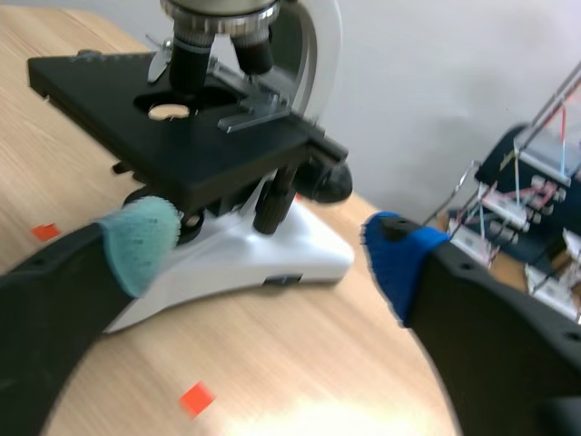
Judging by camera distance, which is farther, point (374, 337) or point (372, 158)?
point (372, 158)

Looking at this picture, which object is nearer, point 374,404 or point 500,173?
point 374,404

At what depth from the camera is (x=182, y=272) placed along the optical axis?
290mm

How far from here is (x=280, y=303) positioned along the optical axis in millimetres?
372

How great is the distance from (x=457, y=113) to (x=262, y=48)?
50.39 inches

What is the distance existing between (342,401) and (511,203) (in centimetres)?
101.8

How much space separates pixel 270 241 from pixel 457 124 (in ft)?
3.971

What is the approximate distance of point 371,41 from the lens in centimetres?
124.7

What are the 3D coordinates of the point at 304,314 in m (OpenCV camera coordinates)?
(0.009, 0.103, 0.373)

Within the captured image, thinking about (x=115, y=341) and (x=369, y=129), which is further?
(x=369, y=129)

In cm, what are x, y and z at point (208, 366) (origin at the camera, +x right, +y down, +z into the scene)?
(-7.4, 12.7, 29.8)

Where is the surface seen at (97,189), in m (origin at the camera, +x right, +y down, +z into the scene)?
(-0.226, -0.030, 0.401)

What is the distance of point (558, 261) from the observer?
112.5 cm

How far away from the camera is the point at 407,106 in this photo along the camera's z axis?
1.329m

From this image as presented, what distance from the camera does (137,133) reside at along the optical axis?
18.7 cm

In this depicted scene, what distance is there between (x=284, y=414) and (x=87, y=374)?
0.512 feet

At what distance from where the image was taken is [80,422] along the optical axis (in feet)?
0.787

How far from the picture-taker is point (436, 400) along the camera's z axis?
1.150ft

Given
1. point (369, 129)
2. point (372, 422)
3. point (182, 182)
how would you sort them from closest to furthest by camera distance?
1. point (182, 182)
2. point (372, 422)
3. point (369, 129)

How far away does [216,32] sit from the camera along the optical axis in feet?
0.618

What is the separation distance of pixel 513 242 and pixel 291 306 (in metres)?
1.104

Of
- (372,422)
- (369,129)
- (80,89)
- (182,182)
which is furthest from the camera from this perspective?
(369,129)

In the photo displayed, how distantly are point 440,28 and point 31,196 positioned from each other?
1.262 metres
